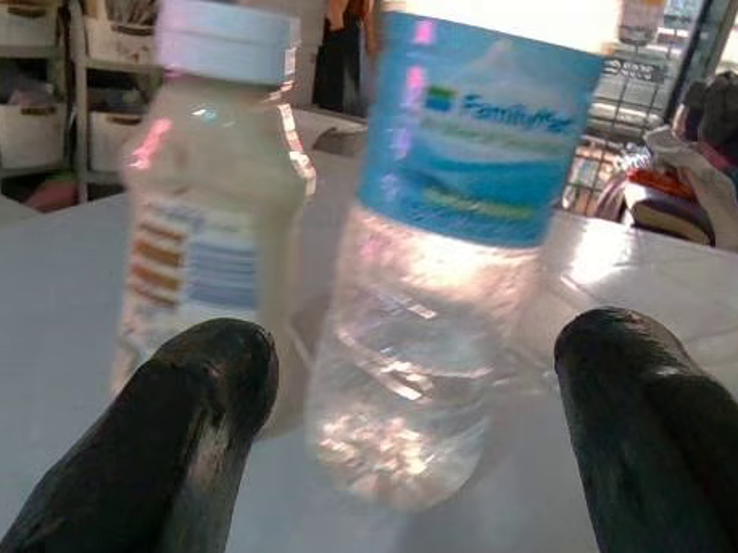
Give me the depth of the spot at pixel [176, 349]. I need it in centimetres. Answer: around 8.4 centimetres
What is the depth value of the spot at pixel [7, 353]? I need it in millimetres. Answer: around 240 millimetres
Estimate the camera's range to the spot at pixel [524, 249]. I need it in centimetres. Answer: around 17.8 centimetres
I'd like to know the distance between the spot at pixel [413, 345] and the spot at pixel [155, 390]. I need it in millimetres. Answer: around 128 millimetres
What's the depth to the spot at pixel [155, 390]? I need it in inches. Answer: around 2.8 inches
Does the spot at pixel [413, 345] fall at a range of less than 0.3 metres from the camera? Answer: yes
